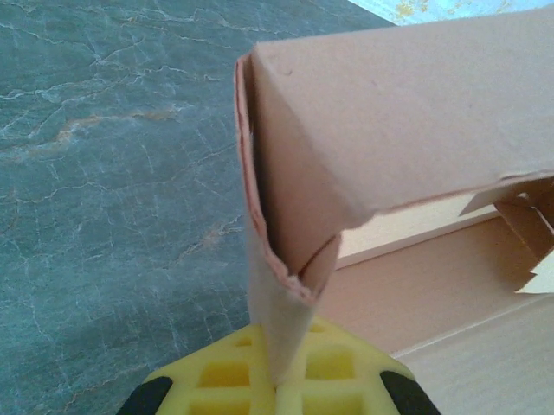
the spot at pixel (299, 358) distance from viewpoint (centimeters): 6.8
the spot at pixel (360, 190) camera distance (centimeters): 5.8
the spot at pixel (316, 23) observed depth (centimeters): 40.0
